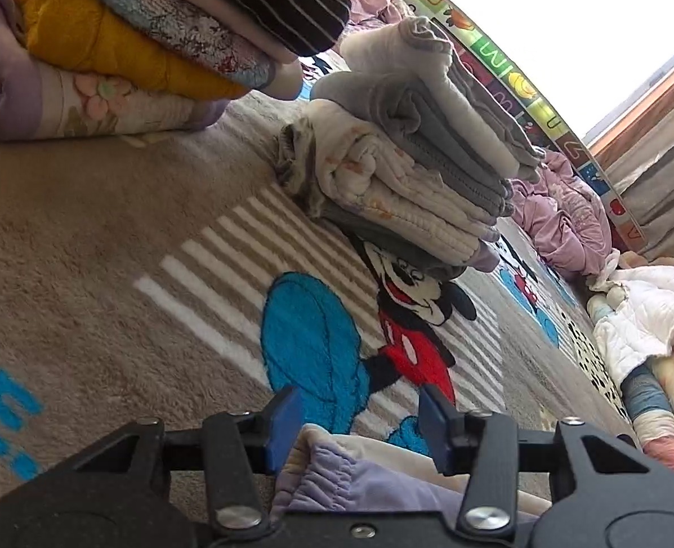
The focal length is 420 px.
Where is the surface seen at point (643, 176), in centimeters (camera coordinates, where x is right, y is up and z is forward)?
(133.1, 45.5, 144.7)

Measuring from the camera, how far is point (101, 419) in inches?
5.22

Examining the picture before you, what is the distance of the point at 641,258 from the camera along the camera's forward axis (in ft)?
4.654

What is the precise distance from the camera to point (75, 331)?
5.81 inches

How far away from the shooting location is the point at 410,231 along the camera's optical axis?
38.3 cm

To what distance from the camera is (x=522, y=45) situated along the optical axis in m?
1.439

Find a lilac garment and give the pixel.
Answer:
(361,484)

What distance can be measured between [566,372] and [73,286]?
688mm

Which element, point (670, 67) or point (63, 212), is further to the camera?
point (670, 67)

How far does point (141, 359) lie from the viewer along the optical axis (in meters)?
0.163

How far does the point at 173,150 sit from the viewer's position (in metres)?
0.282

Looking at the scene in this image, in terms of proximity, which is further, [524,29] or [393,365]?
[524,29]

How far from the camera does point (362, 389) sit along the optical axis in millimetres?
247

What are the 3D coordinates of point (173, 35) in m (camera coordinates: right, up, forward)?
(-0.098, 0.141, 0.205)

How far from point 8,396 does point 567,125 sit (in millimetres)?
1825

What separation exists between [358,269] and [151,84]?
21.7 centimetres

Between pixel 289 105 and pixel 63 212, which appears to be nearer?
pixel 63 212

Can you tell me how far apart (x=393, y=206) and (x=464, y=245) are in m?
0.096
